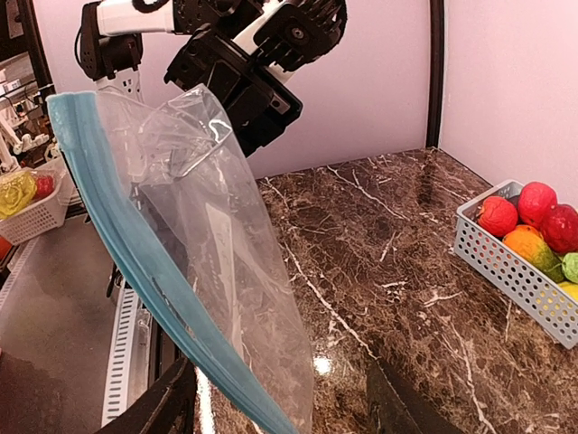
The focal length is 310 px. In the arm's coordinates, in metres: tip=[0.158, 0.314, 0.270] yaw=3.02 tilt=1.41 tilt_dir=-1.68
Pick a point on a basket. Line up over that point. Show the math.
Basket: at (522, 282)
Spot straight below the gripper: below the picture
Gap right in the picture ≈ 0.325 m
Gap up in the picture ≈ 0.181 m
Picture right, in the arm's axes = (cos(yaw), sin(yaw)) = (cos(3.02), sin(3.02)) = (-0.993, 0.121)
Picture up, in the arm's axes = (-sin(yaw), cos(yaw)) = (-0.121, -0.993)
Move = gap right × picture right + gap up × picture up = 0.325 × (-0.993, 0.121) + 0.181 × (-0.121, -0.993) = (-0.345, -0.140) m
Goal = tip + move = (0.158, 0.314) + (-0.345, -0.140) = (-0.187, 0.174) m
Distance to move = √((-0.345)² + (-0.140)²) = 0.372 m
Lined up to begin with (within 0.02 m)? 0.372 ≥ 0.02, so no
